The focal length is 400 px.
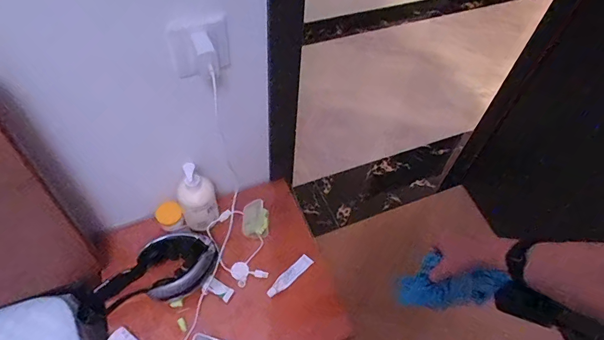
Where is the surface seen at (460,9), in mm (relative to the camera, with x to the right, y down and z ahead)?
(642, -650, 1614)

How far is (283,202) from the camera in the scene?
3.051 feet

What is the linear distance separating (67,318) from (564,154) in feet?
4.08

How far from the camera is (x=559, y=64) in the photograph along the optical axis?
0.92m

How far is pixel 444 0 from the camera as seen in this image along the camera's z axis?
1.60 meters

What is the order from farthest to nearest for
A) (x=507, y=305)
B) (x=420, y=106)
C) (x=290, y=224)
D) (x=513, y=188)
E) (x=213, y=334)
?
(x=420, y=106) > (x=513, y=188) > (x=290, y=224) > (x=213, y=334) > (x=507, y=305)

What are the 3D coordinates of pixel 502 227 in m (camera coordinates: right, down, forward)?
(0.669, 0.191, 1.333)

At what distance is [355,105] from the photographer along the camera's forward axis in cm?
157.1

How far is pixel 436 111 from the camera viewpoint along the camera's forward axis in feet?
5.18

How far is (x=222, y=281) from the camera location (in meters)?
0.81

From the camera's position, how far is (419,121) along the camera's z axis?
1.57 meters

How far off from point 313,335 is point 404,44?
1.20 m

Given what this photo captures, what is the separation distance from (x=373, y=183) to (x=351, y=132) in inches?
9.87

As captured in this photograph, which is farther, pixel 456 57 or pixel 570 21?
pixel 456 57

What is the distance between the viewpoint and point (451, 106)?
62.47 inches

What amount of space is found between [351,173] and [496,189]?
0.48m

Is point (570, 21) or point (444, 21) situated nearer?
point (570, 21)

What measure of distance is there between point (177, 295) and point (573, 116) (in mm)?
1000

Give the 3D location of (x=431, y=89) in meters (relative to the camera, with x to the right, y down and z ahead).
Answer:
(0.515, -0.322, 1.592)

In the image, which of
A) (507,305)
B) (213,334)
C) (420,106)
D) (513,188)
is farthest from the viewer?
(420,106)

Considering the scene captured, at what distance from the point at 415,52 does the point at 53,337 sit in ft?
4.79

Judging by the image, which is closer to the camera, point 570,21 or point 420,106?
point 570,21

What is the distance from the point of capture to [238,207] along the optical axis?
896 millimetres
